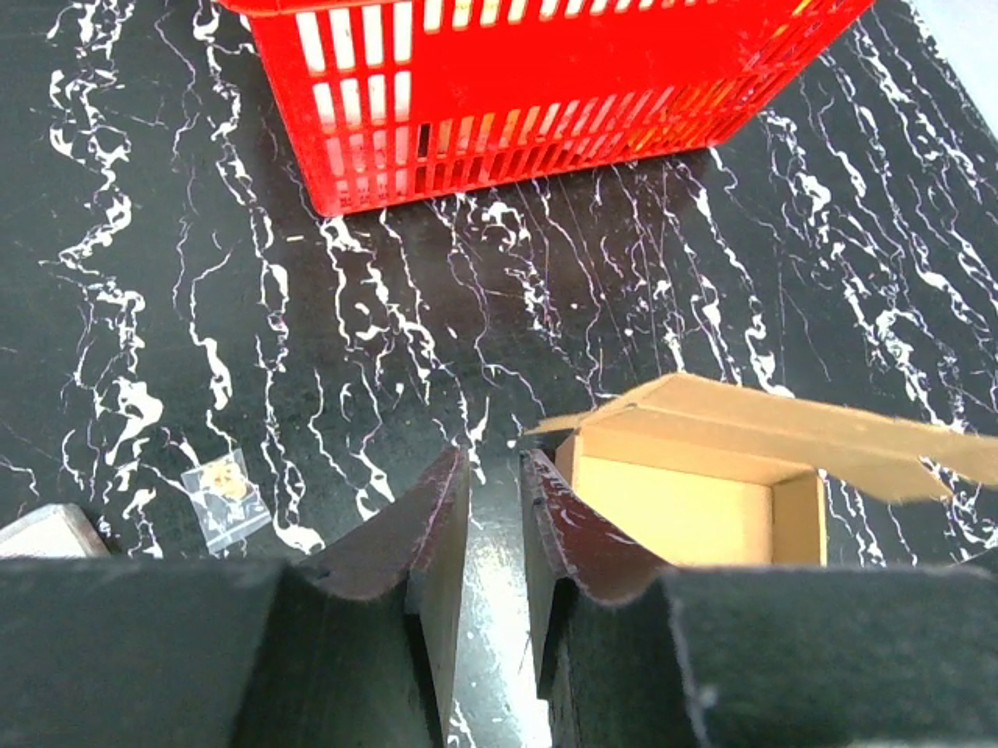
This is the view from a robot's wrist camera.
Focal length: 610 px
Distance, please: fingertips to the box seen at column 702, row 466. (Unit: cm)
32.9 centimetres
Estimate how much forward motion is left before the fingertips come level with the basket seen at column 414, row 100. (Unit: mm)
275 millimetres
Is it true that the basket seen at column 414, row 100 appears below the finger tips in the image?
No
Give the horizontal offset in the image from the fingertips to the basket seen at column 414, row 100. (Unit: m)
Left 0.051 metres
